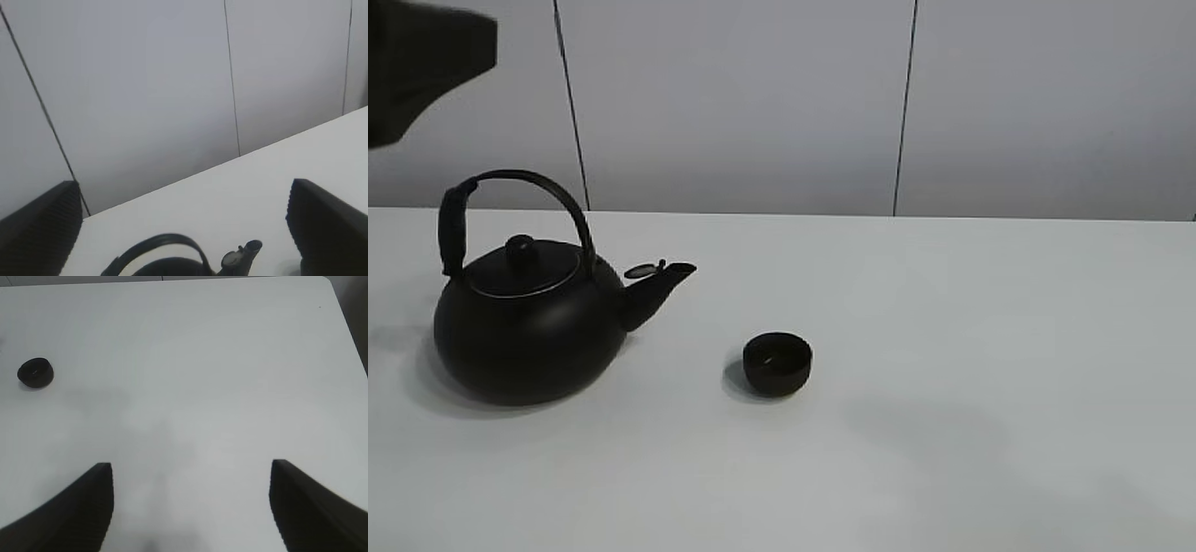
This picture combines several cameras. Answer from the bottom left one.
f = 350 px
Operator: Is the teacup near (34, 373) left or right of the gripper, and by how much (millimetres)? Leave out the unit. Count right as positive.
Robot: -195
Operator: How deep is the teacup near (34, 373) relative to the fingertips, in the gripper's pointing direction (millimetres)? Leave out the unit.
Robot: 341
